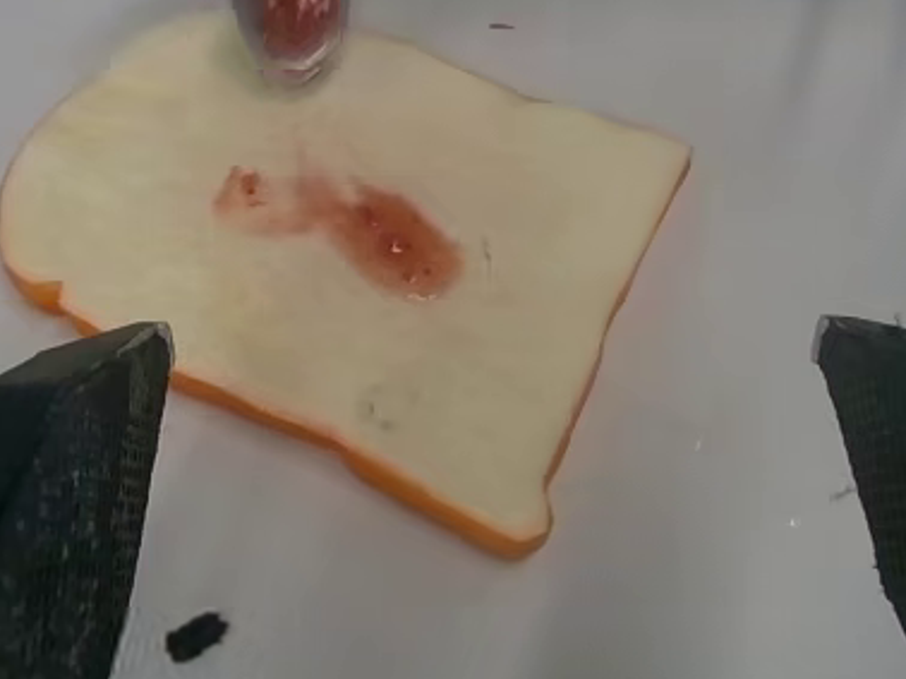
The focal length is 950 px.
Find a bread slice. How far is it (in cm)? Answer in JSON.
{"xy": [387, 255], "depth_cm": 20.1}
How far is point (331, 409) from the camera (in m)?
0.18
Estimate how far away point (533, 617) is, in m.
0.17
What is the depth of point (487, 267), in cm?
19.9
